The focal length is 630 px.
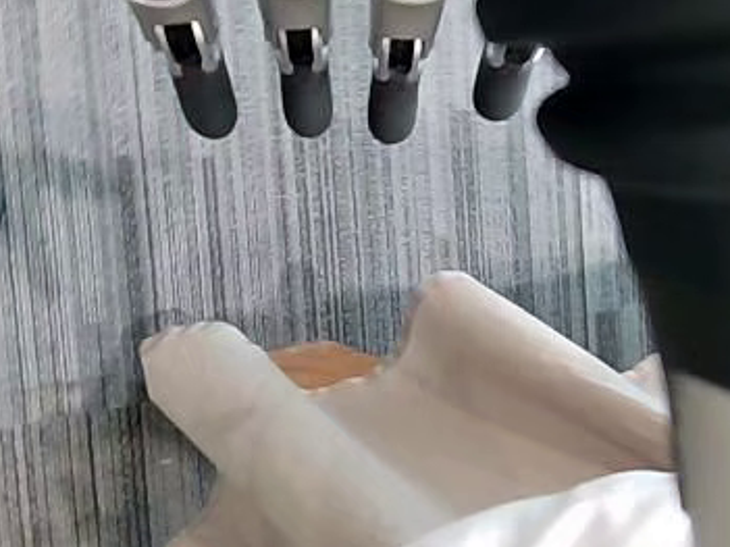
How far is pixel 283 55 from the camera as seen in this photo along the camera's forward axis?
0.156 metres

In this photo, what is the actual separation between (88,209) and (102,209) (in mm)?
11

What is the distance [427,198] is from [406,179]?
1.26 inches

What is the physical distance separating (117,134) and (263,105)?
0.131 m

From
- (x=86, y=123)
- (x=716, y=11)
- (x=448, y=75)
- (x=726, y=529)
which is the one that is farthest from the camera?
(x=448, y=75)

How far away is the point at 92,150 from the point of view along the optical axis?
0.502 m

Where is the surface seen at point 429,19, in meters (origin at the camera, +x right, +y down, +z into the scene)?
(0.015, -0.057, 0.139)

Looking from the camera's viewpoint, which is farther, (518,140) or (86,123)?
(518,140)

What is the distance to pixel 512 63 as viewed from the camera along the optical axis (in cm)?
14.6

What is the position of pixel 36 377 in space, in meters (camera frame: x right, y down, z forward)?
(-0.263, 0.083, 0.501)

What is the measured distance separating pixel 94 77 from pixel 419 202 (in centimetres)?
32.9

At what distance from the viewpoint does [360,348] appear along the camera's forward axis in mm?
635

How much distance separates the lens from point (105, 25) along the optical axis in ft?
1.625

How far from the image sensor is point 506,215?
70.7 cm

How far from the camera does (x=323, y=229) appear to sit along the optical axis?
1.976 feet

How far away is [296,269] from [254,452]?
0.273m

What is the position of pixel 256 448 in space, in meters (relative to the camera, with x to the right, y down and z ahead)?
(-0.058, 0.092, 0.339)

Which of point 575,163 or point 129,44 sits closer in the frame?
point 575,163

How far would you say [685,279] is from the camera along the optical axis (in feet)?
0.210

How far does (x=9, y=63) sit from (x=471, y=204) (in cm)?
45.4

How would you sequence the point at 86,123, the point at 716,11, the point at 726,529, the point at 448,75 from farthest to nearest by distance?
1. the point at 448,75
2. the point at 86,123
3. the point at 726,529
4. the point at 716,11

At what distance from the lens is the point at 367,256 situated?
628 millimetres

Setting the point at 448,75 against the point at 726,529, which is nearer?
the point at 726,529
